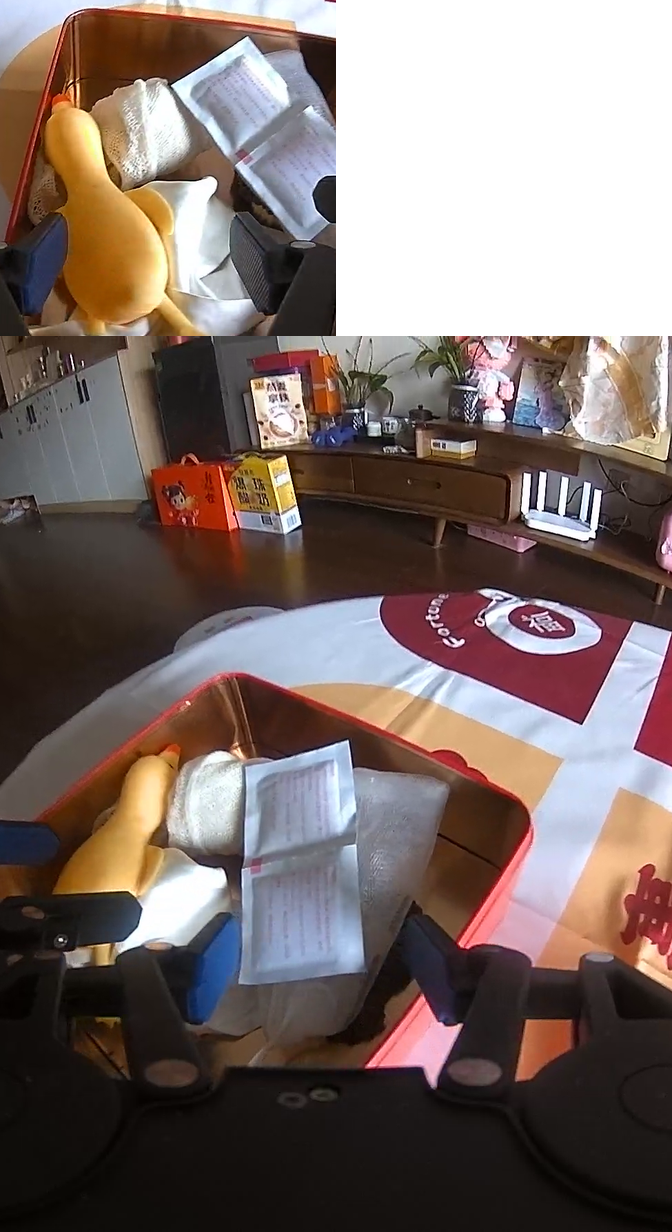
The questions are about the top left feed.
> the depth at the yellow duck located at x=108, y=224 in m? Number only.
0.183
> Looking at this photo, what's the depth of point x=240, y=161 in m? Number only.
0.218
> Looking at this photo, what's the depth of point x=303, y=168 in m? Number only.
0.214
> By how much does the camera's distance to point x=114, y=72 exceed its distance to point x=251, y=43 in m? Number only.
0.048
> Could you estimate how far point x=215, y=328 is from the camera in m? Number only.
0.189
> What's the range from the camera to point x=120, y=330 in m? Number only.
0.179
